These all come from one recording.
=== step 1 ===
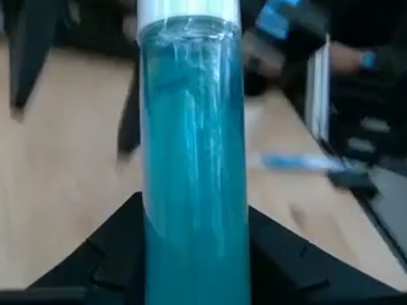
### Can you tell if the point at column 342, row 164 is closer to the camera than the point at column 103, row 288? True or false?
false

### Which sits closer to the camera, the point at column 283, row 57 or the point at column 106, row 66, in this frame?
the point at column 283, row 57

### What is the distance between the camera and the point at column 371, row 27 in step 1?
124.2 cm

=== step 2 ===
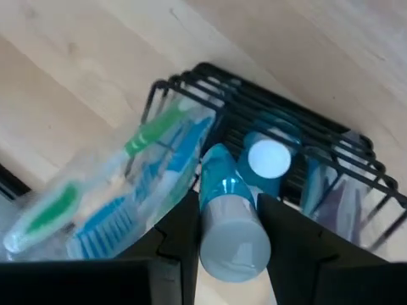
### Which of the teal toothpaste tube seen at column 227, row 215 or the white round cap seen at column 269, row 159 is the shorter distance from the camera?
the teal toothpaste tube

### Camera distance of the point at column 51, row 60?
27.4 cm

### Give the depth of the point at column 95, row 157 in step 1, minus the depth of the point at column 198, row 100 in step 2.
20.6 cm

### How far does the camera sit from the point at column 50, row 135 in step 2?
31.0 cm

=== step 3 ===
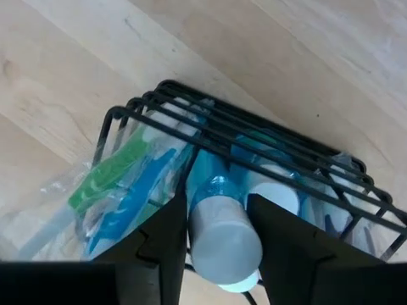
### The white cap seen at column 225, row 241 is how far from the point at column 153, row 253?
2.6 cm

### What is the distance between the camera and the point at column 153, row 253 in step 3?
6.1 cm

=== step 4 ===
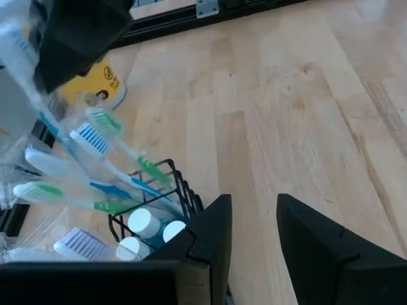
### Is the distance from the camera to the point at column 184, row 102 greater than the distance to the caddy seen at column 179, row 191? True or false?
true

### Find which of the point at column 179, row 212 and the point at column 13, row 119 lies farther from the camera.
the point at column 13, row 119

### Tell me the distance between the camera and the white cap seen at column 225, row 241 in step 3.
8.0 cm

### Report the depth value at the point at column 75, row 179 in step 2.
11.4 cm

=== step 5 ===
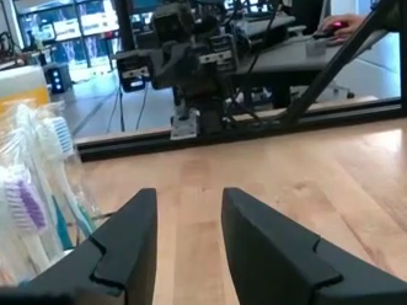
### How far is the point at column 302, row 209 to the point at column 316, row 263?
44.6 cm

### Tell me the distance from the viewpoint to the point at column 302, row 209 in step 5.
50.2 cm

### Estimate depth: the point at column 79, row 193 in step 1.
32.9 cm

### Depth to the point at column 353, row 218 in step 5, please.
47.1 cm

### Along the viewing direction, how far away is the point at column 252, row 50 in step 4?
52.2 cm

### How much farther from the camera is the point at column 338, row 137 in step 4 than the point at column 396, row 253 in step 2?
10.5 cm

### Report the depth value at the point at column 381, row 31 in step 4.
45.8 cm

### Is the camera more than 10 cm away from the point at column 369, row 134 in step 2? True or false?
true

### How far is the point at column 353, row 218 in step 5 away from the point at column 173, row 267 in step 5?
20.9 cm

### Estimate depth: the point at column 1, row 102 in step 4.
239.0 cm

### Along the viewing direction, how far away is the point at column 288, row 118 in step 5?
77.0 cm

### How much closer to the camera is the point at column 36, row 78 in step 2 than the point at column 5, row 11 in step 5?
449.0 cm

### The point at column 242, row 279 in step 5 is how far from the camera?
9.1 cm

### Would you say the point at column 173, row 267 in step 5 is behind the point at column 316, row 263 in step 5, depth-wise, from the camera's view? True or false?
true

